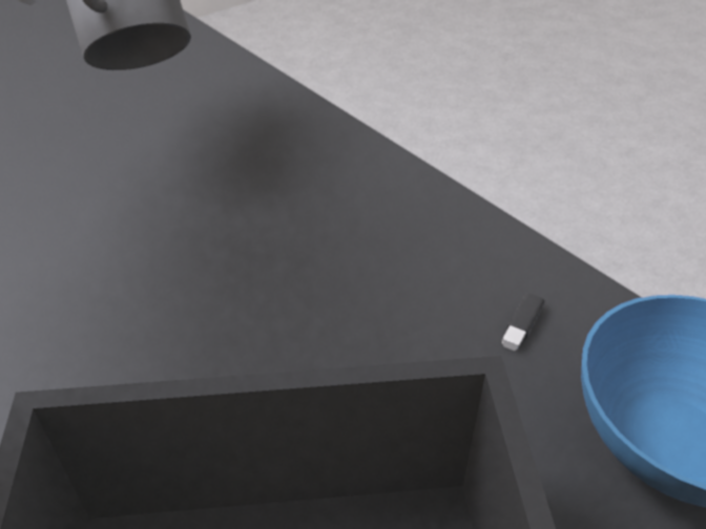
### Less than 2 metres from the camera: is that where the spot at [338, 85] is? Reply YES or NO.
NO

### Less than 0.22 metres from the camera: is that where the spot at [102, 373] is? Reply YES or NO.
NO

### Less than 1.1 metres from the camera: is that where the bowl at [705, 401] is? Reply YES or NO.
YES

